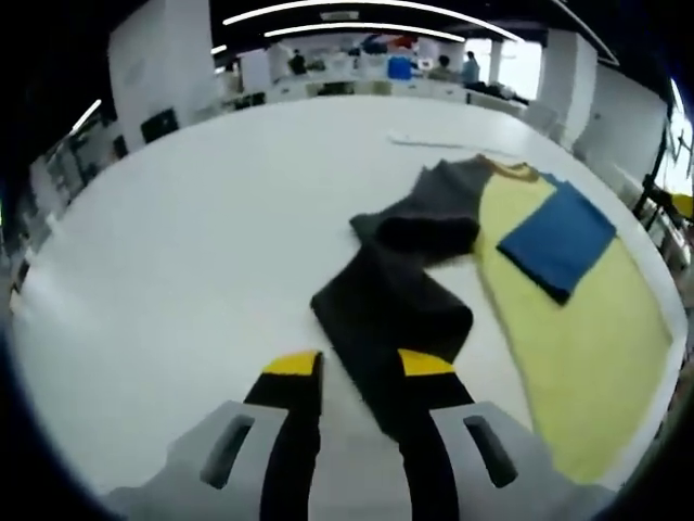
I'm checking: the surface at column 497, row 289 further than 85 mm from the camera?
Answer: yes
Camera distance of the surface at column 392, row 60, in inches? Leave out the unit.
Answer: 64.1
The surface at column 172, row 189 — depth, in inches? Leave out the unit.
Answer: 11.2
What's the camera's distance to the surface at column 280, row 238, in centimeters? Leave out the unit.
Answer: 19.1
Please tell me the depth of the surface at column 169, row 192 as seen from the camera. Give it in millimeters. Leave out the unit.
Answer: 276
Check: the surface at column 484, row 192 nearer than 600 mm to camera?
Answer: yes
